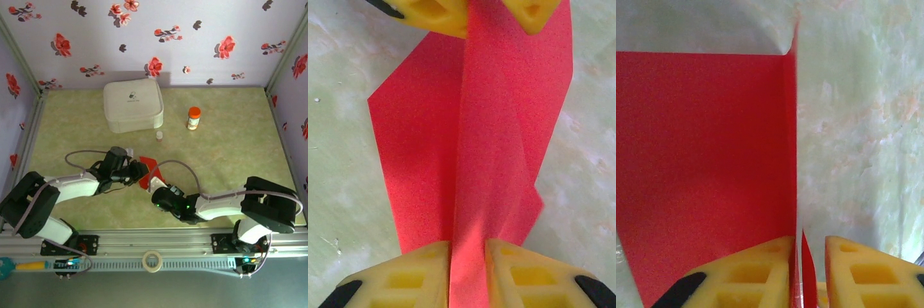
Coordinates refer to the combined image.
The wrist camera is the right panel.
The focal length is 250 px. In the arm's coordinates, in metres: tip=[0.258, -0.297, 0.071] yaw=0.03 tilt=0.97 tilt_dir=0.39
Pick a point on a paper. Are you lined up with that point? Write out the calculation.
Paper: at (698, 160)
Where the gripper would land if lowered straight down: (725, 198)
Error right in the image ≈ -0.012 m
Error up in the image ≈ 0.022 m
Image right, in the arm's axes = (cos(yaw), sin(yaw)) = (cos(0.03), sin(0.03)) = (1.000, 0.030)
Image up, in the arm's axes = (-sin(yaw), cos(yaw)) = (-0.030, 1.000)
Move = error right × image right + error up × image up = -0.012 × (1.000, 0.030) + 0.022 × (-0.030, 1.000) = (-0.013, 0.022) m
Target = tip + move = (0.258, -0.297) + (-0.013, 0.022) = (0.245, -0.275) m
Distance to move = √((-0.013)² + 0.022²) = 0.026 m
Lined up (within 0.02 m)? 0.026 ≥ 0.02, so no
